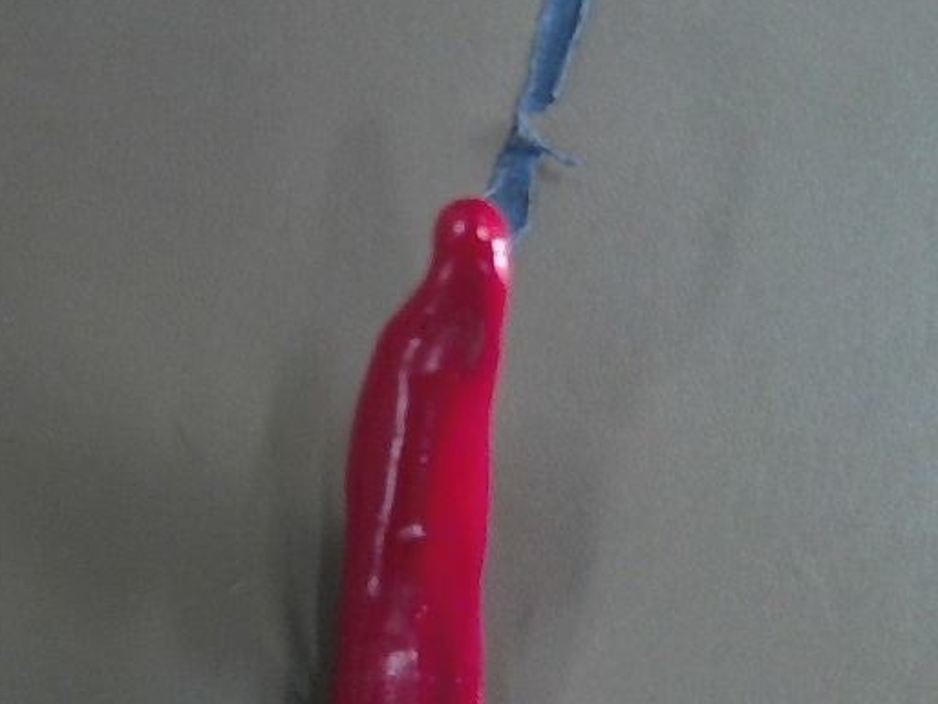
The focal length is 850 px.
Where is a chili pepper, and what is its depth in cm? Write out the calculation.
Location: (426, 520)
Edge pixels: (346, 493), (491, 498)
Apparent span = √((491 - 346)² + (498 - 493)²) = 145 px
Real span ≈ 2.5 cm
Depth = focal length · real span / apparent span = 850 · 2.5 / 145 = 14.7 cm
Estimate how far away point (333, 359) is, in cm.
15.8
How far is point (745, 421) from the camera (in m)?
0.162
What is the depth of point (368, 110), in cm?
15.7
